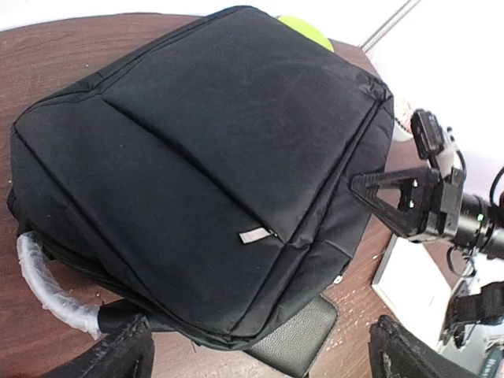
Moving the bag located at column 184, row 175 over to the plastic-wrapped handle requires a horizontal shift in the frame to the left.
The plastic-wrapped handle is the target; the vertical direction the bag located at column 184, row 175 needs to travel in the image is down.
